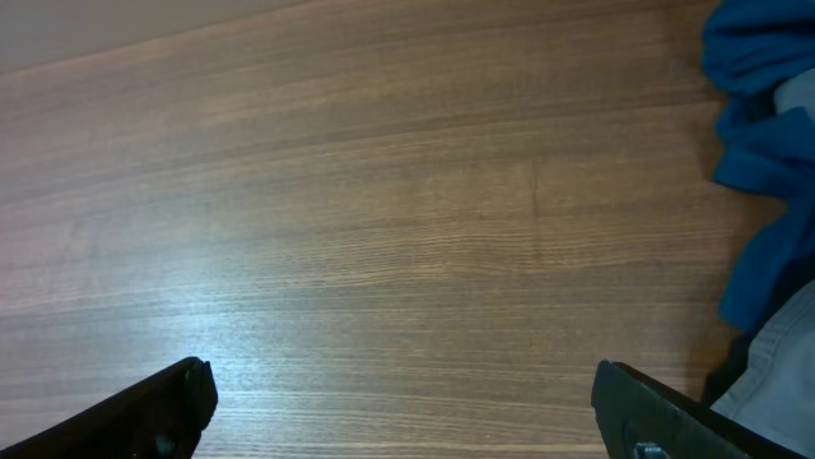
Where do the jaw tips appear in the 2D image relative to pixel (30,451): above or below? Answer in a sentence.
In the 2D image, the jaw tips are above pixel (30,451).

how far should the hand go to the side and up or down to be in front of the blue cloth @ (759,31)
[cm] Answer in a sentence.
Shift 27.6 cm to the right and 7.8 cm up.

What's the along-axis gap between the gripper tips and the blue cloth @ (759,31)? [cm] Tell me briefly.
Close to 28.5 cm.

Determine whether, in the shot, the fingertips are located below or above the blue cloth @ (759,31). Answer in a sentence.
In the shot, the fingertips are below the blue cloth @ (759,31).

